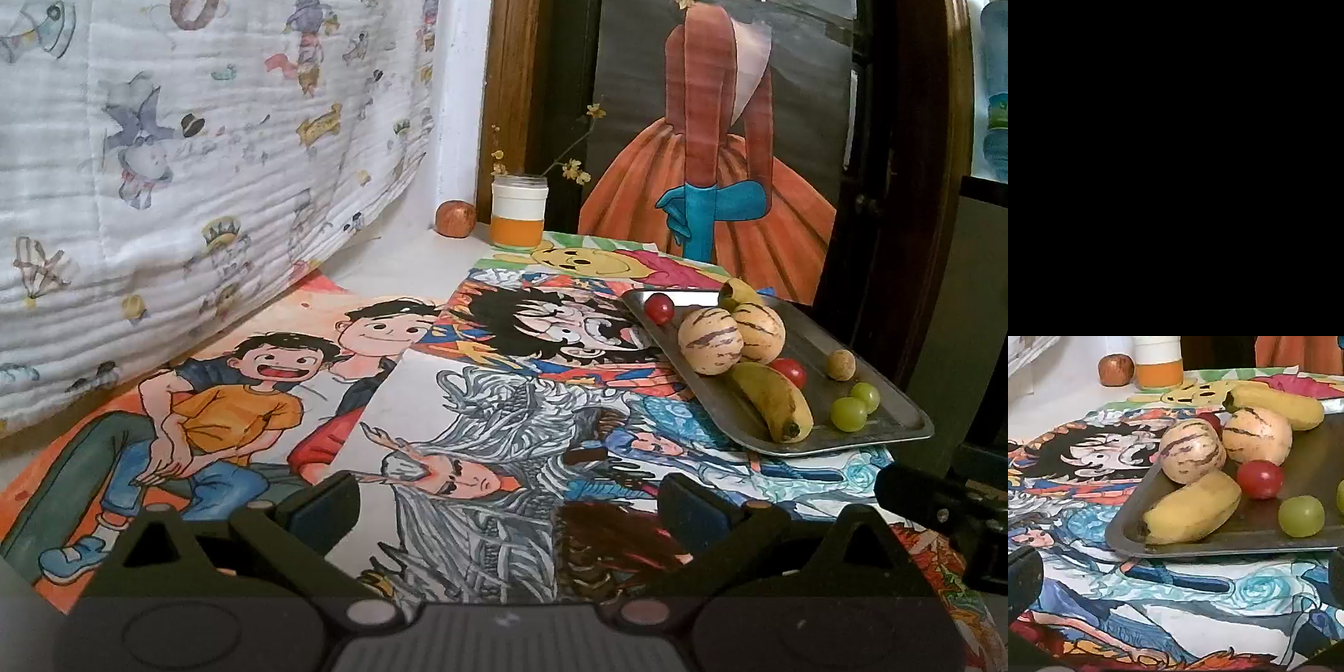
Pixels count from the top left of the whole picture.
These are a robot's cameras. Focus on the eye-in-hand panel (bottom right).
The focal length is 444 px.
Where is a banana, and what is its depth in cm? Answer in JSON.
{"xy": [1196, 510], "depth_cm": 24.1}
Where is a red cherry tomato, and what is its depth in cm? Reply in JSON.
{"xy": [1260, 479], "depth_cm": 29.2}
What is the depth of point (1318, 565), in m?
0.22
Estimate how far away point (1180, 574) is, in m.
0.23
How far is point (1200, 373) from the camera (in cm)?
78.0
